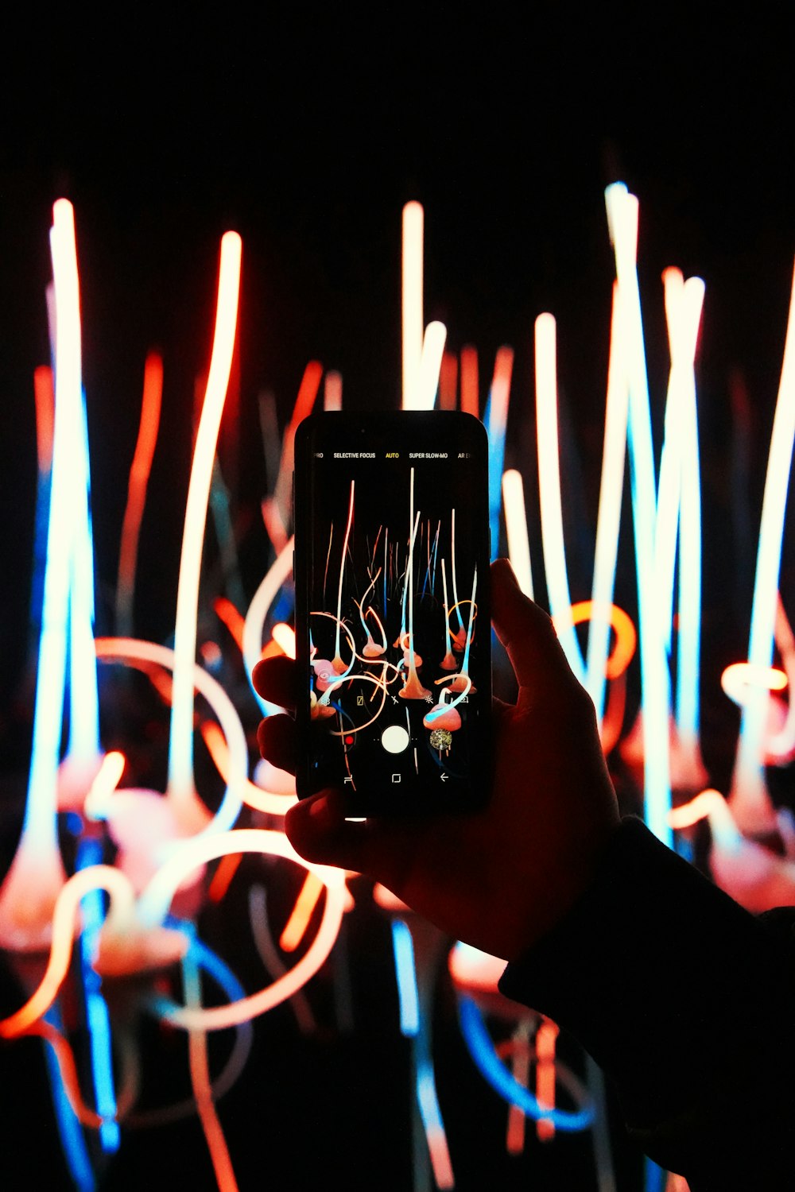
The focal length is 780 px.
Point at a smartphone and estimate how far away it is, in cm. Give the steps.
Pixel: (395, 608)
Edges: (388, 415), (398, 812)
Apparent size = sqrt((398 - 388)^2 + (812 - 415)^2) = 397 px
Real size ≈ 15.2 cm
Depth = focal length * real size / apparent size = 780 * 15.2 / 397 = 29.9 cm
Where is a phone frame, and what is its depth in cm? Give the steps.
Pixel: (475, 532)
Edges: (390, 414), (415, 810)
Apparent size = sqrt((415 - 390)^2 + (810 - 414)^2) = 397 px
Real size ≈ 15.2 cm
Depth = focal length * real size / apparent size = 780 * 15.2 / 397 = 29.9 cm
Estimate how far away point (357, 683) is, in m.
0.30
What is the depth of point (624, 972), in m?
0.23
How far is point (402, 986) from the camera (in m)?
0.41
